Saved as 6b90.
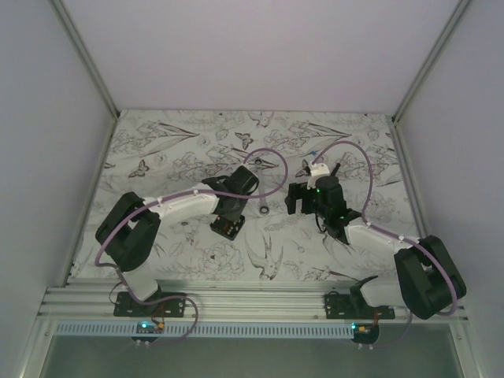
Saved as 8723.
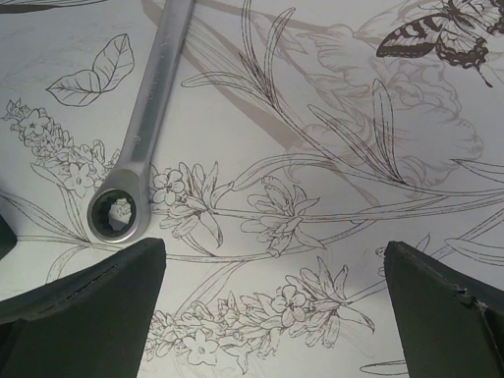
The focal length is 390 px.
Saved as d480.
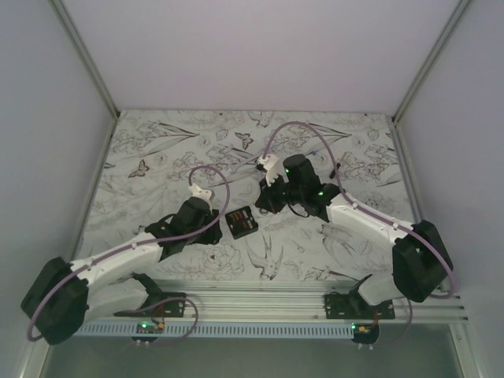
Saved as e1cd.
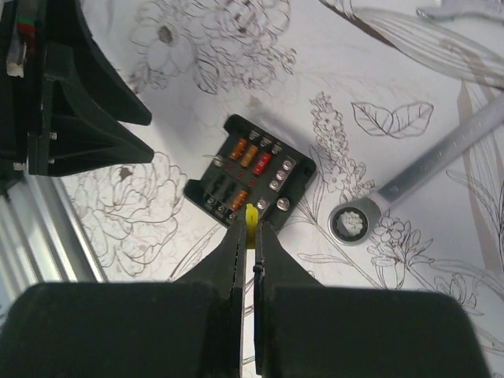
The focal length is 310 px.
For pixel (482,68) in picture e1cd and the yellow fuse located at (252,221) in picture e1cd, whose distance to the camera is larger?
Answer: Between pixel (482,68) in picture e1cd and the yellow fuse located at (252,221) in picture e1cd, the object deeper in the scene is pixel (482,68) in picture e1cd.
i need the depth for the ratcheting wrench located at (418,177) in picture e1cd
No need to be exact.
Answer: From where the picture was taken, the ratcheting wrench located at (418,177) in picture e1cd is about 10 inches away.
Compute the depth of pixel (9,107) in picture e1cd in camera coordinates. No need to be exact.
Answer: Pixel (9,107) in picture e1cd has a depth from the camera of 7 inches.
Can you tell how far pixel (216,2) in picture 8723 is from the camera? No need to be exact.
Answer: The photo places pixel (216,2) in picture 8723 at a depth of 10 inches.
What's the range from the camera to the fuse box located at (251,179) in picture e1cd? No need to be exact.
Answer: Relative to the camera, the fuse box located at (251,179) in picture e1cd sits at a depth of 10 inches.
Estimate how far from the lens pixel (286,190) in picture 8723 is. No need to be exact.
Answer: The estimated depth of pixel (286,190) in picture 8723 from the camera is 9 inches.
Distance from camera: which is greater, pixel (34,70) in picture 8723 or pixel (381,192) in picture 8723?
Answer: Of pixel (34,70) in picture 8723 and pixel (381,192) in picture 8723, the one sitting further away is pixel (34,70) in picture 8723.
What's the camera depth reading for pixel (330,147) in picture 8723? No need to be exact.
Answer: Along the camera's viewing axis, pixel (330,147) in picture 8723 is 9 inches out.
